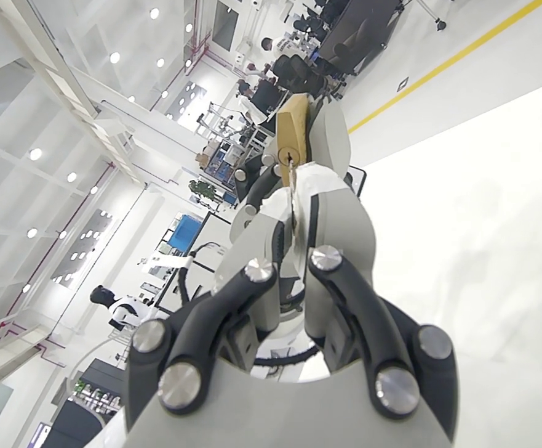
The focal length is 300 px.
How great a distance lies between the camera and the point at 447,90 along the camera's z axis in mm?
1719

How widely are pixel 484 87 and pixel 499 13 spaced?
0.63 m

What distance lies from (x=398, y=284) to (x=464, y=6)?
2.72 meters

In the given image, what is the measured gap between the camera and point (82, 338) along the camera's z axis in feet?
19.53

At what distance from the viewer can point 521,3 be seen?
1394mm

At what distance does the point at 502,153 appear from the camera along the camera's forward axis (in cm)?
33.7

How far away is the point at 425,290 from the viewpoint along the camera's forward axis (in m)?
0.36

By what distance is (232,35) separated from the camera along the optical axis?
5.83 m

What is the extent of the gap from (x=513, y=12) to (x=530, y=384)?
213.5 cm

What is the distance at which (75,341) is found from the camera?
592.8cm

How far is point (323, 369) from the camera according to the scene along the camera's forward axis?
0.48 m

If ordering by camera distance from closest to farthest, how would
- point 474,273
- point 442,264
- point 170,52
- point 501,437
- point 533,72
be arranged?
1. point 501,437
2. point 474,273
3. point 442,264
4. point 533,72
5. point 170,52

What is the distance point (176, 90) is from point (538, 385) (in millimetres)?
6678

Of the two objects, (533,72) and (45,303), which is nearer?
(533,72)

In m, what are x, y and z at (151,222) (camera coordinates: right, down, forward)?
(-2.400, -0.056, 6.080)

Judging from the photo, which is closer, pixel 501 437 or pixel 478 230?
pixel 501 437

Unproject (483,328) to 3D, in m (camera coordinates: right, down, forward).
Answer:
(0.202, 0.098, 0.280)
